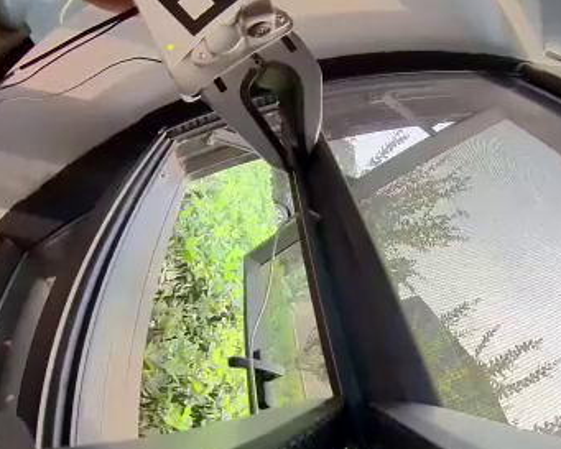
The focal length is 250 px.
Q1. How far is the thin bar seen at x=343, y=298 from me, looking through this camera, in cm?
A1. 12.2 centimetres.

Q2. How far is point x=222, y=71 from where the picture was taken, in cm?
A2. 19.9 centimetres.

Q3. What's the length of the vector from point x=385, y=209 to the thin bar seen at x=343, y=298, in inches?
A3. 17.3 inches.

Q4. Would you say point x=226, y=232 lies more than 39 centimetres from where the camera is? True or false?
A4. True.

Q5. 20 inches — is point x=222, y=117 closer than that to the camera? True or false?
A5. True.

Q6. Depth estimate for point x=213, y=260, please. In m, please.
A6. 0.764 metres.

